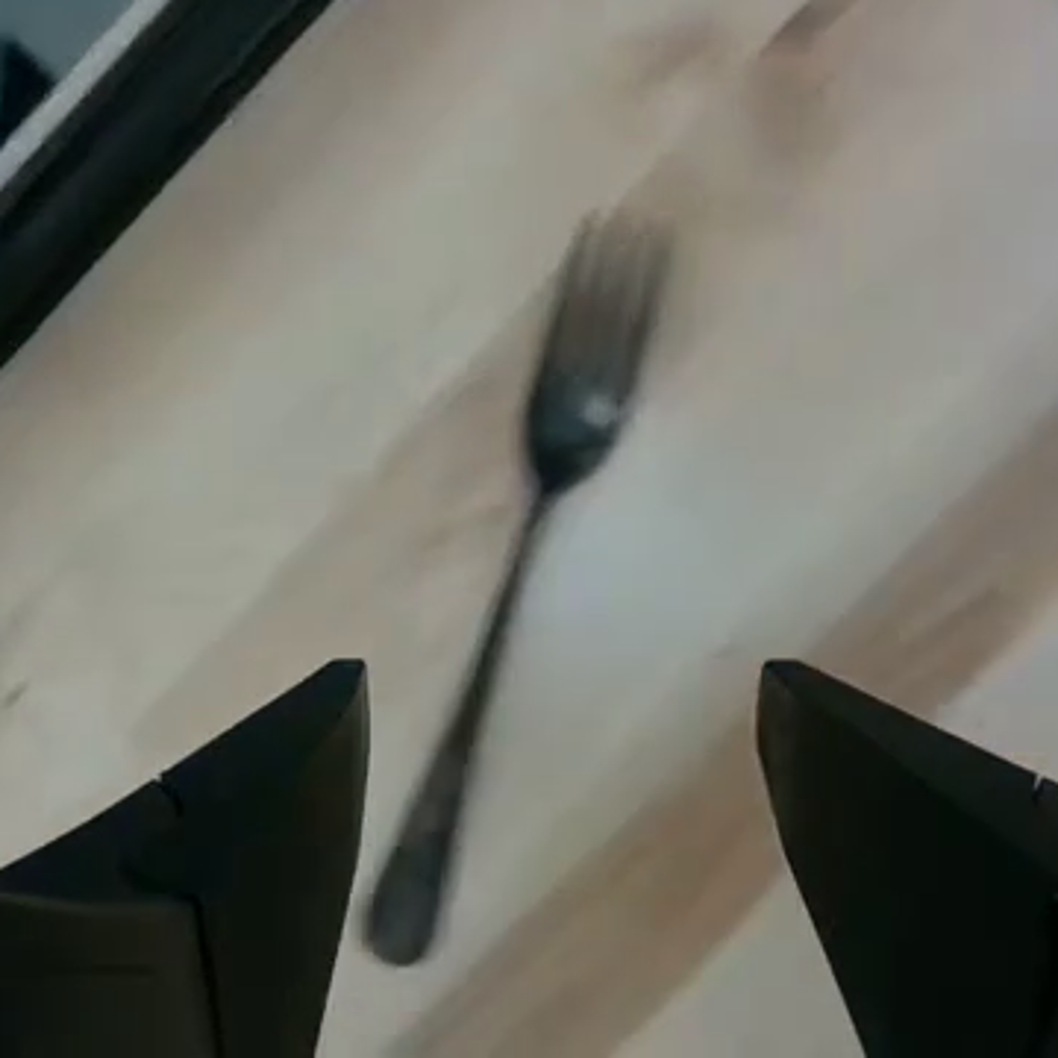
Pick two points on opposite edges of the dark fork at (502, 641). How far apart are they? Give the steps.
Physical size: about 17.9 cm
Endpoints: (406, 961), (630, 221)
Apparent size = sqrt((630 - 406)^2 + (961 - 221)^2) = 773 px
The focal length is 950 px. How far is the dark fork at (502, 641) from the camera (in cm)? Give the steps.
Depth = focal length * physical size / apparent size = 950 * 17.9 / 773 = 22.0 cm
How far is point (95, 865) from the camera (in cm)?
6.1
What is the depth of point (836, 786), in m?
0.087
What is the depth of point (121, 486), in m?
0.242
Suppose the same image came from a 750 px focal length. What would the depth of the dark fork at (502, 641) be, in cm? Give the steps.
Depth = focal length * physical size / apparent size = 750 * 17.9 / 773 = 17.4 cm
